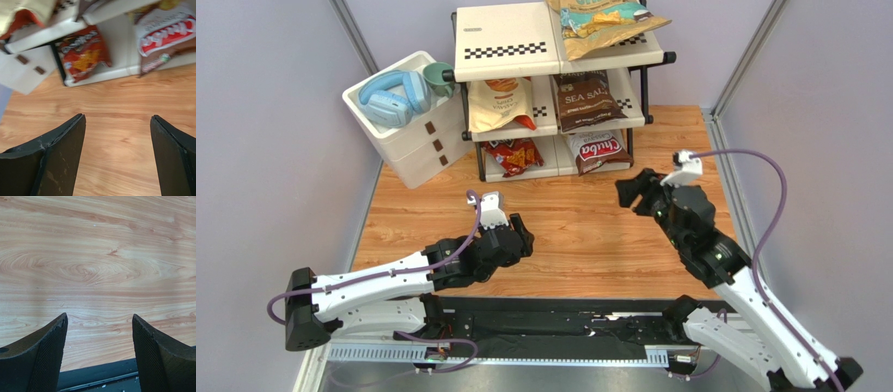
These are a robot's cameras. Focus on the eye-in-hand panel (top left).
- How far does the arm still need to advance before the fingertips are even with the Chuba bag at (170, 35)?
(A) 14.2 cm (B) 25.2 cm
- (B)
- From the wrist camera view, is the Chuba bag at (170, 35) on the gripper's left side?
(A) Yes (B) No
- (B)
